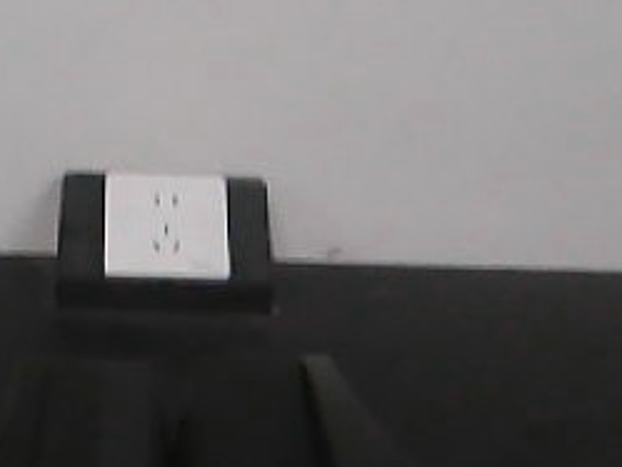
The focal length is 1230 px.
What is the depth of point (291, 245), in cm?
90.6
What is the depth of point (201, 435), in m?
0.105
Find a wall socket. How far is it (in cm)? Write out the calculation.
Position in the image: (163, 221)
Edge pixels: (106, 225), (229, 229)
Size in the image = √((229 − 106)² + (229 − 225)²) = 123 px
Physical size ≈ 8.4 cm
Distance from the camera = focal length × physical size ÷ size in the image = 1230 × 8.4 ÷ 123 = 84.0 cm
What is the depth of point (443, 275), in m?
0.896
